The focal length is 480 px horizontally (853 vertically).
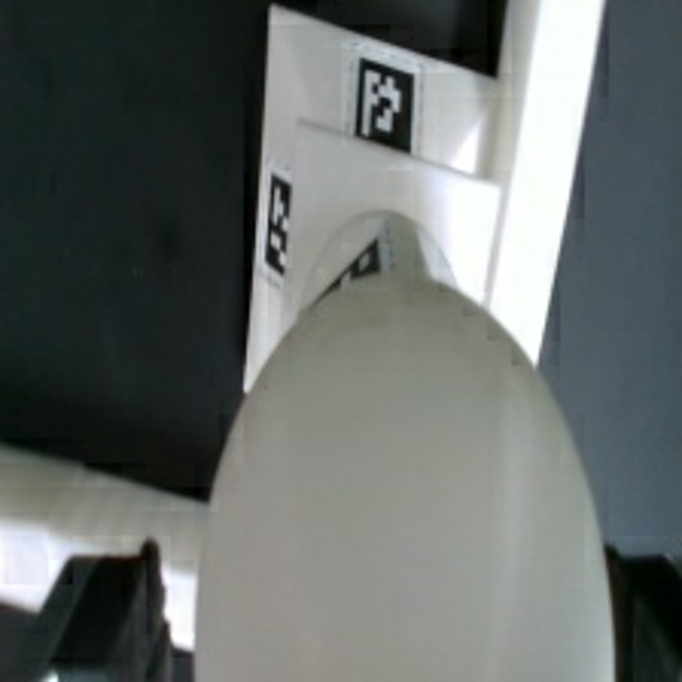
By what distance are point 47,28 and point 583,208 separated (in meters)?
0.212

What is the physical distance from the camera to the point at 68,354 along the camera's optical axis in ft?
0.669

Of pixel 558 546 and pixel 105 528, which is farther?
pixel 105 528

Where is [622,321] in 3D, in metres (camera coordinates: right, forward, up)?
(0.118, 0.206, 0.003)

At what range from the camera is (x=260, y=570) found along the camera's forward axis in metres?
0.066

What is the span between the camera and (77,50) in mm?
181

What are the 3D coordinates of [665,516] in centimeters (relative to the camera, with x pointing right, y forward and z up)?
(14.9, 22.5, -4.7)

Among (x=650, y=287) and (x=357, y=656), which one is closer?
(x=357, y=656)

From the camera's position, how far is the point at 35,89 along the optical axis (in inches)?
7.23

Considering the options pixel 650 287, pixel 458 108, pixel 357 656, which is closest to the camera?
pixel 357 656

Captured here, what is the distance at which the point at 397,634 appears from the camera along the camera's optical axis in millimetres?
62

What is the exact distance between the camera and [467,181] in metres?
0.133

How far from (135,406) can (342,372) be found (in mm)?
168

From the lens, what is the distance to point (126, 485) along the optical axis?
0.699 feet

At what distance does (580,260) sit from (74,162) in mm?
205

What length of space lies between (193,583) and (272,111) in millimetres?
109

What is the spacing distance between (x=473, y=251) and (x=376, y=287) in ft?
0.230

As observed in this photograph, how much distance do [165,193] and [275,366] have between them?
140 mm

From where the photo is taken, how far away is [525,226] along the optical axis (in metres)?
0.167

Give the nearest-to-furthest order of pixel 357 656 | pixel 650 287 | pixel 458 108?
1. pixel 357 656
2. pixel 458 108
3. pixel 650 287

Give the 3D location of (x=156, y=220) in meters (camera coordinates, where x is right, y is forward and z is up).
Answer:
(-0.076, 0.194, 0.026)

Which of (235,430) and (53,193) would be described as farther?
(53,193)

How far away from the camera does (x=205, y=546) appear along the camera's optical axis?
0.071 m
